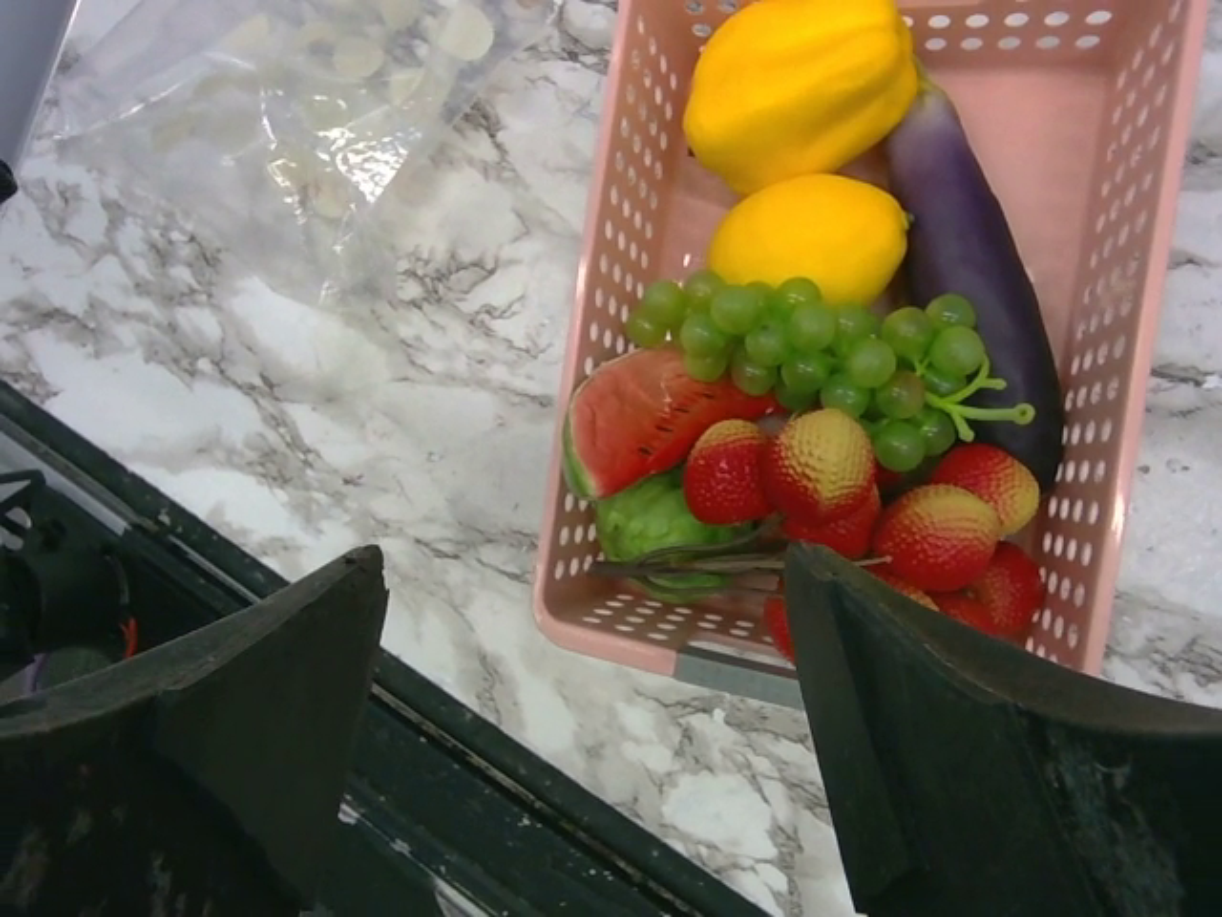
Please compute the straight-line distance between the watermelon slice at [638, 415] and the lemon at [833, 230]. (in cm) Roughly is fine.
11 centimeters
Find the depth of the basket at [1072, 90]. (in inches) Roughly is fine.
13 inches
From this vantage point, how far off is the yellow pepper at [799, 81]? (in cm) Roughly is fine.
29 centimeters
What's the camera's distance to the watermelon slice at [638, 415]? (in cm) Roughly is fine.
30 centimeters
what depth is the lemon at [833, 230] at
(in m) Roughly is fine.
0.30 meters
